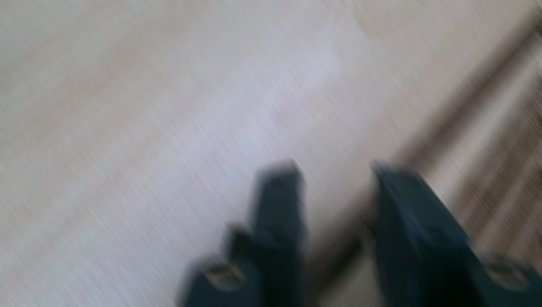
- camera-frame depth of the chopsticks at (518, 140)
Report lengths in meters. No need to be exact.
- 0.13 m
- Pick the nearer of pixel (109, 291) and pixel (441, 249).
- pixel (441, 249)
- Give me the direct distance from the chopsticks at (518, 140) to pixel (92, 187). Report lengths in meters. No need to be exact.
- 0.12 m
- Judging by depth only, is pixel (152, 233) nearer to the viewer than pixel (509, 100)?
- yes
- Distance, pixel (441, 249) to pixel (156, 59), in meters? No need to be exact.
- 0.11 m
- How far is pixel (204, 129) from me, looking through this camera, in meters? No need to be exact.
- 0.13 m
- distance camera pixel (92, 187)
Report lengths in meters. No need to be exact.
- 0.12 m
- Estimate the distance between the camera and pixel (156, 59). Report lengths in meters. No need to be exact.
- 0.14 m
